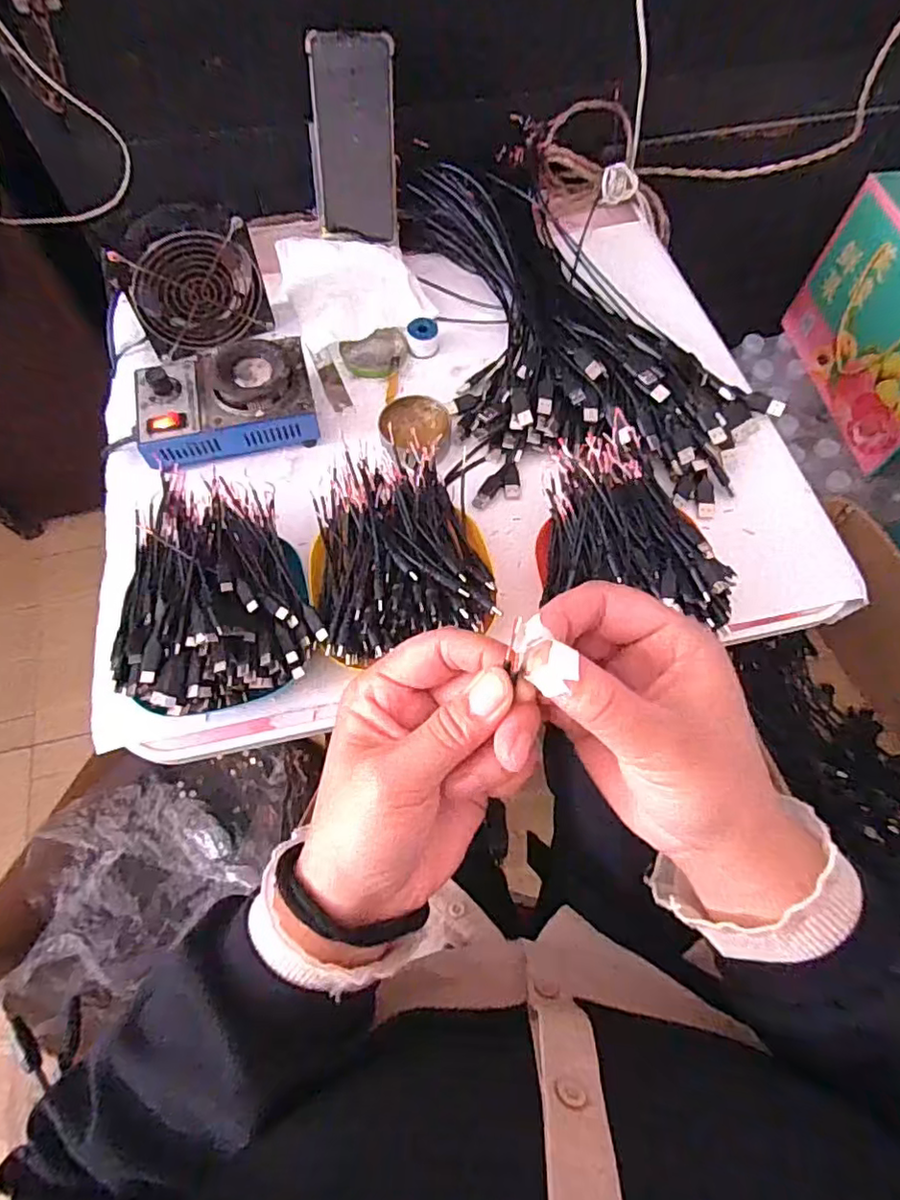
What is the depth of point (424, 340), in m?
0.586
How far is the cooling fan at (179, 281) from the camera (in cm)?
56.2
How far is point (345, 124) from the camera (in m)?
0.592
